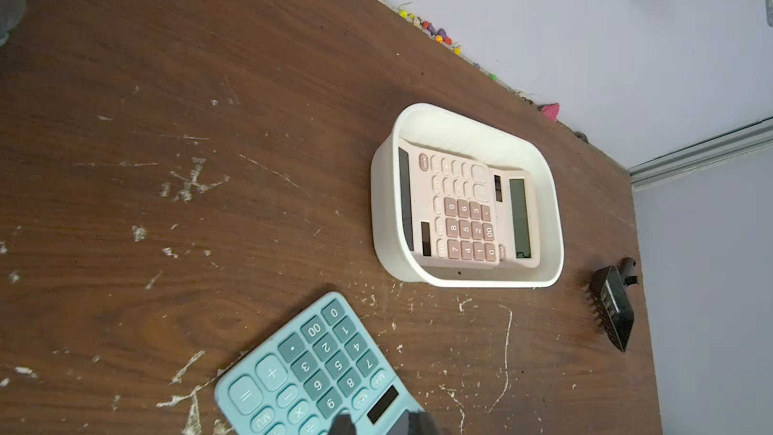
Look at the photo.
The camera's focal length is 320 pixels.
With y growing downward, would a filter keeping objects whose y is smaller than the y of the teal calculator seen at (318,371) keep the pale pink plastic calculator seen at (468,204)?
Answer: yes
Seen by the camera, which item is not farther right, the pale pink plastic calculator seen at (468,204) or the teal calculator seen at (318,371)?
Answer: the teal calculator
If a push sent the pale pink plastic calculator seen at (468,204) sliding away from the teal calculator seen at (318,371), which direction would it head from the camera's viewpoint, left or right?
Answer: right
